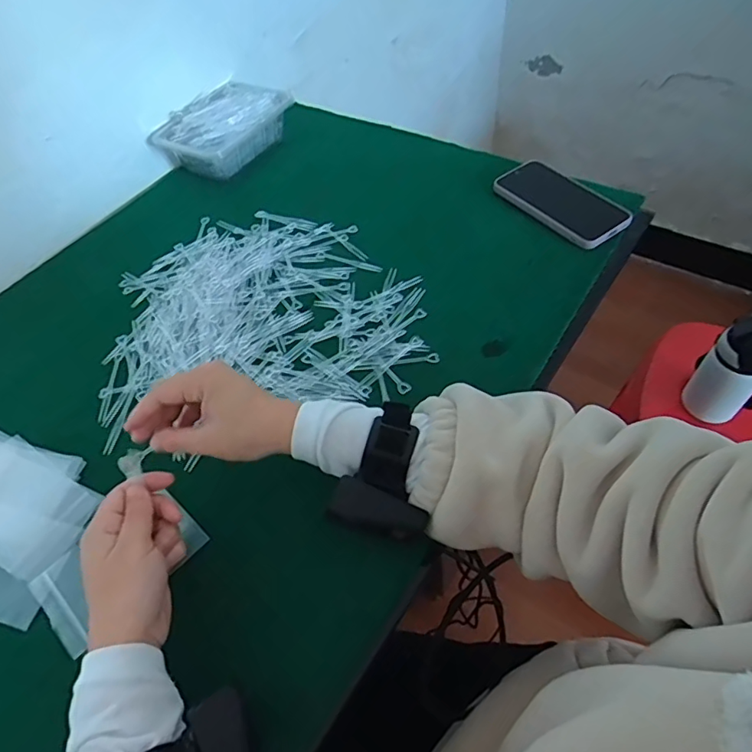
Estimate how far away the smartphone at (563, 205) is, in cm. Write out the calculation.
Edges: (505, 172), (615, 235)
Physical span across the line of sight: about 15.2 cm
Span in the image = sqrt((615 - 505)^2 + (235 - 172)^2) = 127 px
Focal length: about 530 px
Distance = focal length * physical span / span in the image = 530 * 15.2 / 127 = 63.4 cm
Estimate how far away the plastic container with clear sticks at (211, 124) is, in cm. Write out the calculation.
Edges: (174, 165), (273, 89)
Physical span across the line of sight: about 17.8 cm
Span in the image = sqrt((273 - 174)^2 + (165 - 89)^2) = 125 px
Distance = focal length * physical span / span in the image = 530 * 17.8 / 125 = 75.5 cm
